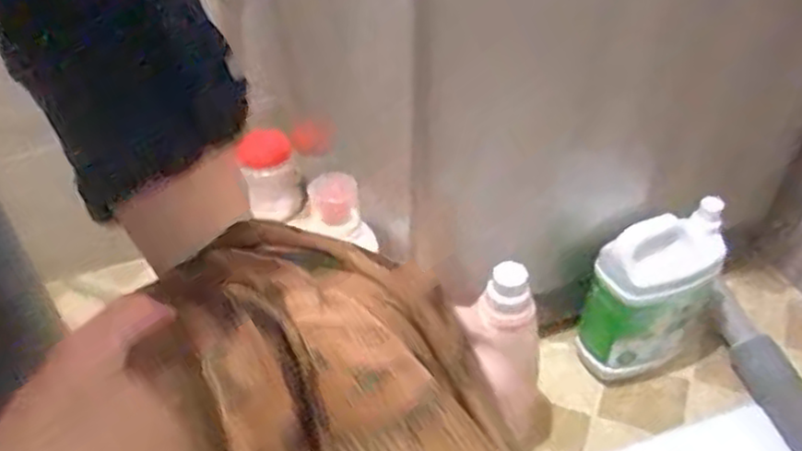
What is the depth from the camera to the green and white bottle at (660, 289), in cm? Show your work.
Edges: (705, 196), (640, 376)
Actual span across the view ≈ 24.0 cm
Apparent span = √((705 - 640)² + (376 - 196)²) = 191 px
Focal length ≈ 720 px
Depth = focal length · actual span / apparent span = 720 · 24.0 / 191 = 90.5 cm
